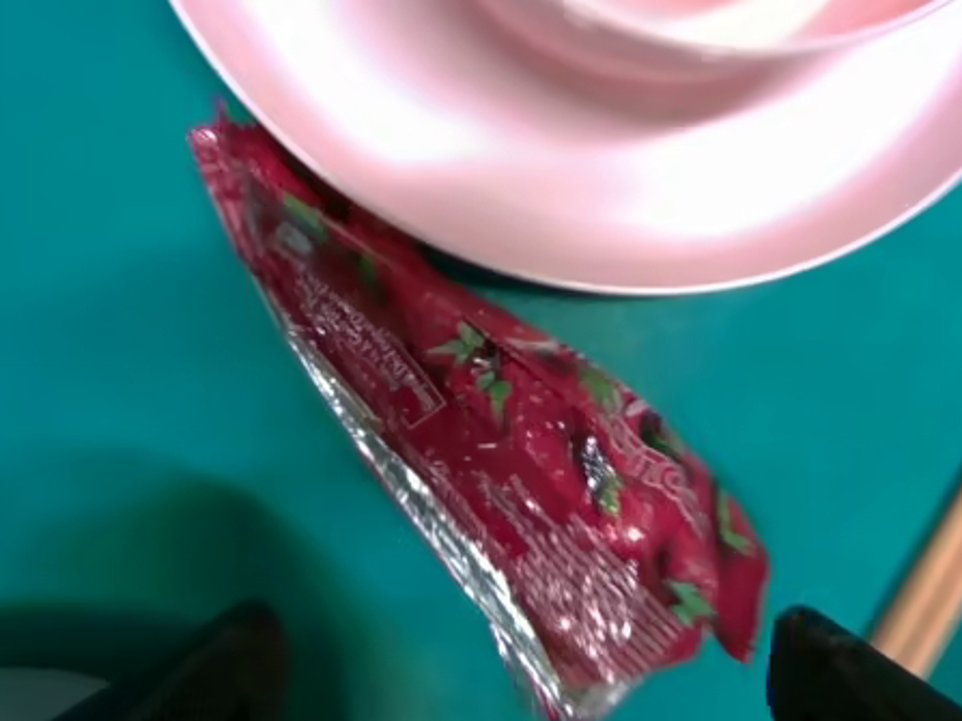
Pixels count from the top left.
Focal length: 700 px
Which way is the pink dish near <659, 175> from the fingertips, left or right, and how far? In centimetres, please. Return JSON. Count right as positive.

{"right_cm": 2.6}

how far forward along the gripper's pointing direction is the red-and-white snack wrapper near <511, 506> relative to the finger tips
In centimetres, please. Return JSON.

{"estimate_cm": 3.0}

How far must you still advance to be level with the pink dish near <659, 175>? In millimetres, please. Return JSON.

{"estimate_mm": 73}

